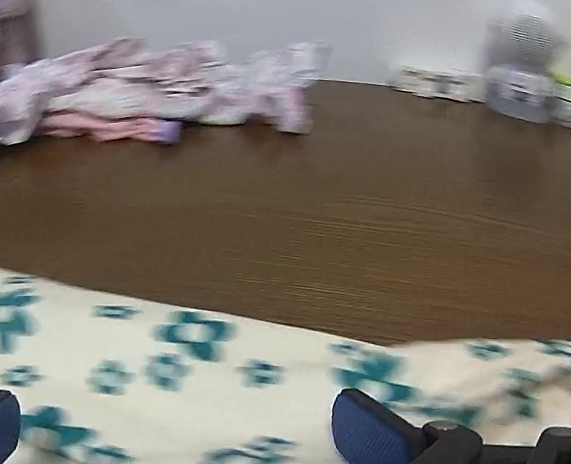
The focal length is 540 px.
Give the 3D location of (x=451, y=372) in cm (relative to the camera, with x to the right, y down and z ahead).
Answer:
(6.0, 4.8, 18.4)

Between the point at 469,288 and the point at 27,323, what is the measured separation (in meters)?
0.214

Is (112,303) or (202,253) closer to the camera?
(112,303)

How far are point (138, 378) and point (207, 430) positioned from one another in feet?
0.113

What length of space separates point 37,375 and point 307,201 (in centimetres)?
21.3

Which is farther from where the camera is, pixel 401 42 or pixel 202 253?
pixel 401 42

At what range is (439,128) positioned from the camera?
505 mm

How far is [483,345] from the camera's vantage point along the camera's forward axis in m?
0.199

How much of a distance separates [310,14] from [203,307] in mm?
490

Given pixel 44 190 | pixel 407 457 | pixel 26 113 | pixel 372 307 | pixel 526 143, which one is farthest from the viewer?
pixel 526 143

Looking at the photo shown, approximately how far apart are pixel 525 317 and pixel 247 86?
321mm

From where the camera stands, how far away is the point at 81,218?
1.063ft

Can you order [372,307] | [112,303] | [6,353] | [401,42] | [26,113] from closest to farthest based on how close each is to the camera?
[6,353]
[112,303]
[372,307]
[26,113]
[401,42]

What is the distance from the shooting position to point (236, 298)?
10.18 inches

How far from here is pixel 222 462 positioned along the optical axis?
152 millimetres

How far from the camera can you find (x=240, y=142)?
1.465 ft

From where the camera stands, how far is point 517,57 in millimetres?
554

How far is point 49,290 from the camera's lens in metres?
0.220

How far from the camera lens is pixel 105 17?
0.672 metres

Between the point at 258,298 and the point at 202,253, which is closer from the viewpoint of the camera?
the point at 258,298

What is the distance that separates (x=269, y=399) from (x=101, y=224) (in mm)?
183

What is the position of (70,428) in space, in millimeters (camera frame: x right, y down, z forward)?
(-71, 67, 165)

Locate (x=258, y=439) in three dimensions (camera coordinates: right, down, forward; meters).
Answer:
(-0.007, 0.067, 0.169)
